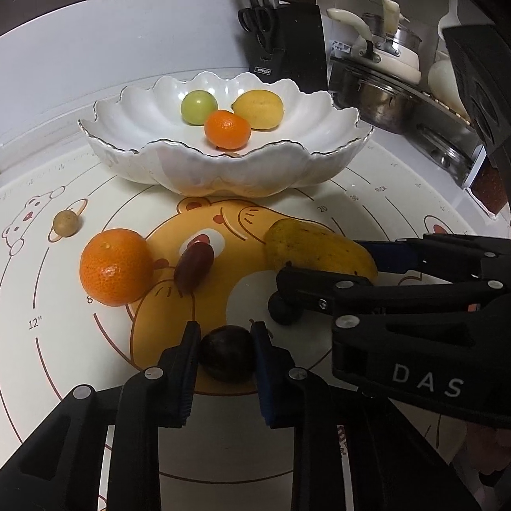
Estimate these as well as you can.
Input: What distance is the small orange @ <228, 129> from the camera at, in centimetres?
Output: Approximately 20.5 centimetres.
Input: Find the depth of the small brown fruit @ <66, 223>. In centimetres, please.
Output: Around 16.1 centimetres.
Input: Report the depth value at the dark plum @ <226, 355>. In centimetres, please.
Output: Looks like 10.5 centimetres.
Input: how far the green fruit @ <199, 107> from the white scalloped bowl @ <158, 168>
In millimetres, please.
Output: I'd say 181 millimetres.
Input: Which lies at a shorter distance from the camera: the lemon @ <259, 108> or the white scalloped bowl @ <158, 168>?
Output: It looks like the white scalloped bowl is nearer.
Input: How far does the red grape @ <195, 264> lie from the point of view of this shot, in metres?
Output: That's 0.140 metres.
